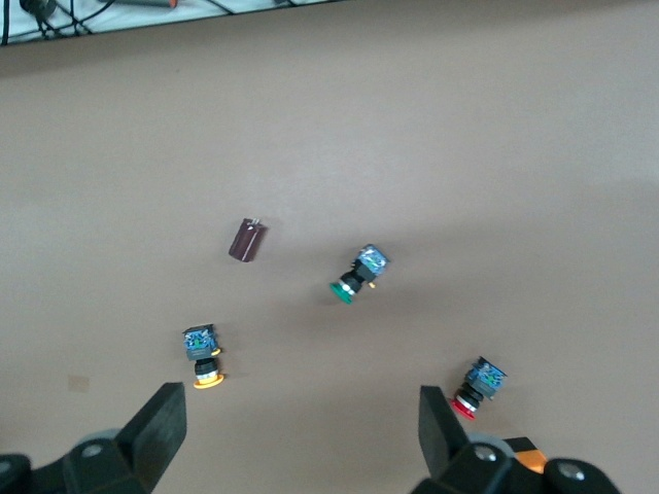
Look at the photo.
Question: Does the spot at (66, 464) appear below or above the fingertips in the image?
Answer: Below

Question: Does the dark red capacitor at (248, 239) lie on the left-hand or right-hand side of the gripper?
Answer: Left

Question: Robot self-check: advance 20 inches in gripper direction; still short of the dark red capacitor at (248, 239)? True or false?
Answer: False

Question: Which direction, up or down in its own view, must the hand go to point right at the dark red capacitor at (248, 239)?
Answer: Up

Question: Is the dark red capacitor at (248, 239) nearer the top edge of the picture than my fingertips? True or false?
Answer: True

